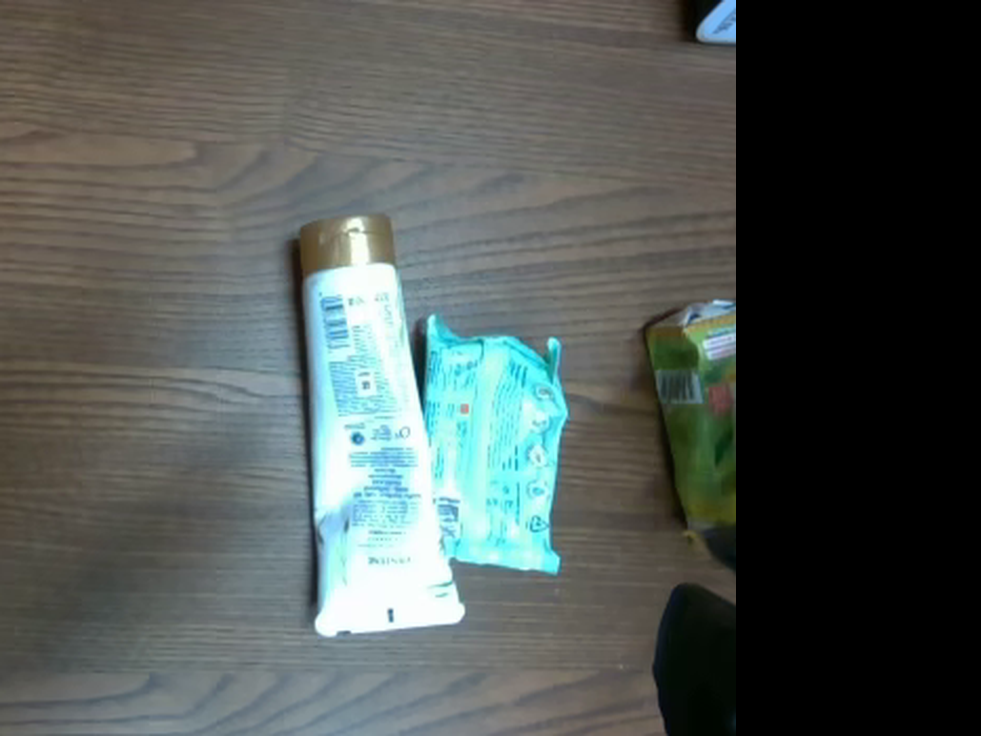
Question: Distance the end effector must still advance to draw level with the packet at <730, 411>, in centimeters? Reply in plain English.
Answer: Roughly 24.2 centimetres.

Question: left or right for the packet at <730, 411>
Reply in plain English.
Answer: Right!

